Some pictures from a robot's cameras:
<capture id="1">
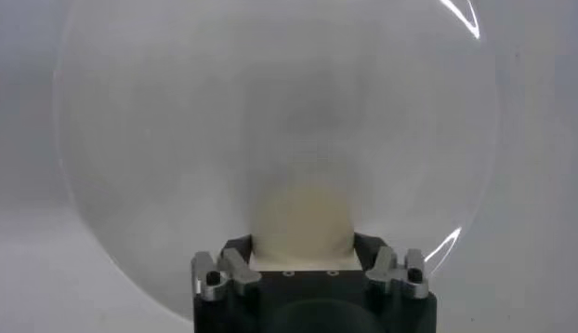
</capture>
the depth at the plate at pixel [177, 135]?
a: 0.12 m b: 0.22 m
b
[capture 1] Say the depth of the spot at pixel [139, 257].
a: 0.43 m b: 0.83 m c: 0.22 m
c
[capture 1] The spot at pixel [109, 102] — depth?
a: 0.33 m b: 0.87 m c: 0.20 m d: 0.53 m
c
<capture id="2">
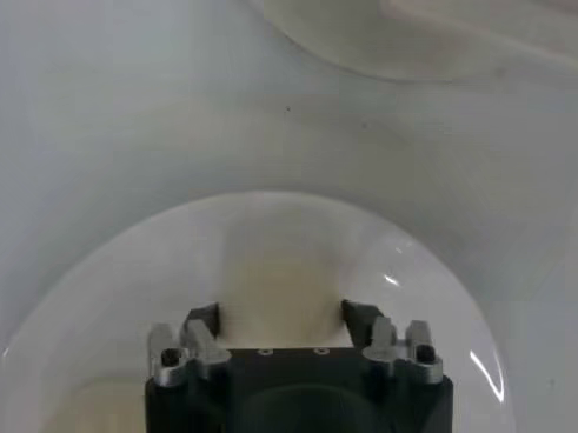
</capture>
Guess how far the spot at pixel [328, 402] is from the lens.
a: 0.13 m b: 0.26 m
a
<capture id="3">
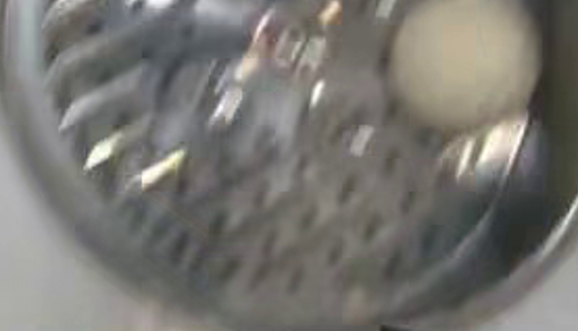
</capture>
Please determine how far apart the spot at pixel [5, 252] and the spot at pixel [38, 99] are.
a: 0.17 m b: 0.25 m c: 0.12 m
a
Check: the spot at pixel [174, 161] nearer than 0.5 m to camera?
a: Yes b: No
a
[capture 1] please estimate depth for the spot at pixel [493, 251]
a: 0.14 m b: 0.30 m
b
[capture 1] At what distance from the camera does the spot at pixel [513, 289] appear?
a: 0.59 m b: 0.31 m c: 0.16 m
b
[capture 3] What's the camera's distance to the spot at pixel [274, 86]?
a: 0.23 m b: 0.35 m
b
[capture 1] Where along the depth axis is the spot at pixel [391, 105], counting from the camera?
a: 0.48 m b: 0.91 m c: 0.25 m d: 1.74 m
c
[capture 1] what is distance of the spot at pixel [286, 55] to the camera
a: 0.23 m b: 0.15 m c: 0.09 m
a
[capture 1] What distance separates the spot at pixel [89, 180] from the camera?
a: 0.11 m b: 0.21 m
b
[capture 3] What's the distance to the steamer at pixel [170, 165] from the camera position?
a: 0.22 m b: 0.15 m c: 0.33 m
c
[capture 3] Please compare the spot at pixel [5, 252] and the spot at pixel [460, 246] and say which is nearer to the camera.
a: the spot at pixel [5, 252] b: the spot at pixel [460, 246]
b
